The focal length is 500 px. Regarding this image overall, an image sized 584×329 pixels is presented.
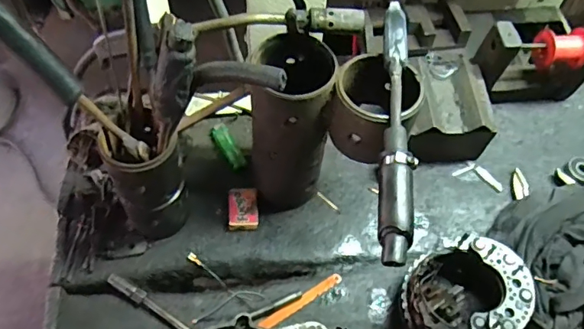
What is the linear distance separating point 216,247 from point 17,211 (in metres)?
1.221

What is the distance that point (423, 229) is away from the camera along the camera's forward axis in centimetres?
67.4

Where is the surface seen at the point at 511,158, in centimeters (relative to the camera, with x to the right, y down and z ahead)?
(32.1, -0.8, 73.8)

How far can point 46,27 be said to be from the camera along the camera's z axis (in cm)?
205.8

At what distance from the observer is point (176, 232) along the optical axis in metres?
0.651

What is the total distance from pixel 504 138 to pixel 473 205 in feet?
0.434

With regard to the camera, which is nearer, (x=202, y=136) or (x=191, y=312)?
(x=191, y=312)

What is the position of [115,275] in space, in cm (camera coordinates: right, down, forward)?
(-21.6, 13.6, 61.8)

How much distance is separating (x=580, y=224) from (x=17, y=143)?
68.40 inches

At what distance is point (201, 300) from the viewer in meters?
0.620

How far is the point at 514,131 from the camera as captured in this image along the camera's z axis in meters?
0.764

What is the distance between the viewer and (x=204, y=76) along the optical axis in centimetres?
44.0

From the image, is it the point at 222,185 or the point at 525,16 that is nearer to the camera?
the point at 222,185

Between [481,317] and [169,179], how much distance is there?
35.7 centimetres

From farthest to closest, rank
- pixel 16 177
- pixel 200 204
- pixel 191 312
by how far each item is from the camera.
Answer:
pixel 16 177 > pixel 200 204 > pixel 191 312

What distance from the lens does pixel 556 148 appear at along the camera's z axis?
0.746 m

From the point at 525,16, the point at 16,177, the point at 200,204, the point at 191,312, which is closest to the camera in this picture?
the point at 191,312

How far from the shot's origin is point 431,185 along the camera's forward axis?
71.1 centimetres

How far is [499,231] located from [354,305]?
0.212m

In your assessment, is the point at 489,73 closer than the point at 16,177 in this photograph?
Yes

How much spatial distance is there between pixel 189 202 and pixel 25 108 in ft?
4.498

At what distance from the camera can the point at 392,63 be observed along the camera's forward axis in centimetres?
49.5

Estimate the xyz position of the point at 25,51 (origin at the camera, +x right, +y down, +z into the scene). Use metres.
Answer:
(-0.236, -0.100, 0.448)
